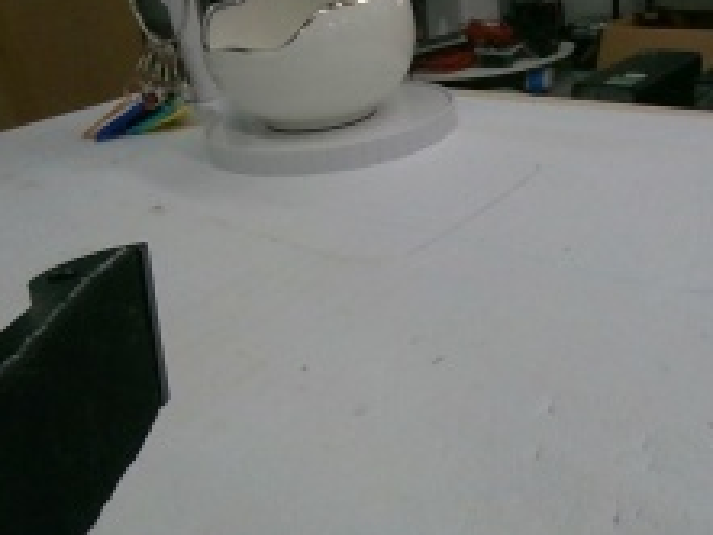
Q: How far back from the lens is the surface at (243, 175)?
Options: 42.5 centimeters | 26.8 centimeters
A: 42.5 centimeters
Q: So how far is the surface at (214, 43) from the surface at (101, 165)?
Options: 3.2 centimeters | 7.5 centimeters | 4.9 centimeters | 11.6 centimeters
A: 11.6 centimeters
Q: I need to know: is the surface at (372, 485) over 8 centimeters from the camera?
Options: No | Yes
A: Yes
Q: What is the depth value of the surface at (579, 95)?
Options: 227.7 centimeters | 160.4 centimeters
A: 160.4 centimeters
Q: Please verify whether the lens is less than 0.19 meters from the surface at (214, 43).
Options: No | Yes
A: No
